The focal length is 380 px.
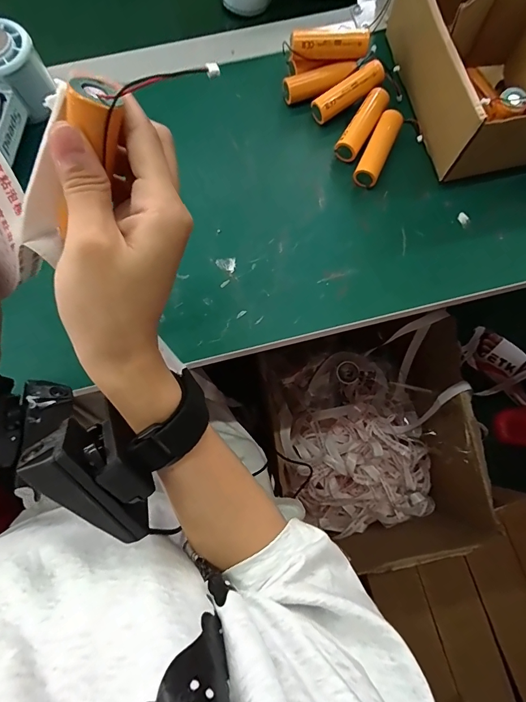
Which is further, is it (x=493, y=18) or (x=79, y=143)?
(x=493, y=18)

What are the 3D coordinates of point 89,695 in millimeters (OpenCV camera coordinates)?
(-72, 142, 155)

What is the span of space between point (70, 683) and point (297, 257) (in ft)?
1.03

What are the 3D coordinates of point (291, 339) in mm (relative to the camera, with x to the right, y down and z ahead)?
(25, -10, 334)

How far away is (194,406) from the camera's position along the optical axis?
0.20 metres

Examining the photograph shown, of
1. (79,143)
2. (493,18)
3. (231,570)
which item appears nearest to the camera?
(79,143)

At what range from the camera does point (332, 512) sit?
844 mm

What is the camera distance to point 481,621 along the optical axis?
73.0 centimetres

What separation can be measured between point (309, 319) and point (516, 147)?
0.788ft

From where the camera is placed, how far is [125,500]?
0.19 m

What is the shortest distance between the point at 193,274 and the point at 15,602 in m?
0.26

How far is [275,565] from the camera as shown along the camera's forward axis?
0.24 meters

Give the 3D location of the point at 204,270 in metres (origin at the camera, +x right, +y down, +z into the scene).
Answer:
(-0.053, -0.073, 0.341)

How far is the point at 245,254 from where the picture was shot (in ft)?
1.13

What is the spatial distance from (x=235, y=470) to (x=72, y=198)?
16.3cm

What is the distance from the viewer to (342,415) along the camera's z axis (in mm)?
792

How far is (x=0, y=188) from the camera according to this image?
0.18 meters

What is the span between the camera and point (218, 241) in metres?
0.35

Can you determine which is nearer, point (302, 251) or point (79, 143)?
point (79, 143)

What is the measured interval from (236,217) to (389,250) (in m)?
0.14

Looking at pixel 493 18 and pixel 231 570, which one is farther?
pixel 493 18

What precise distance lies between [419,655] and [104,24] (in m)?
1.40

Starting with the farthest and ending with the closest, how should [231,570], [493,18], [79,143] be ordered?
1. [493,18]
2. [231,570]
3. [79,143]
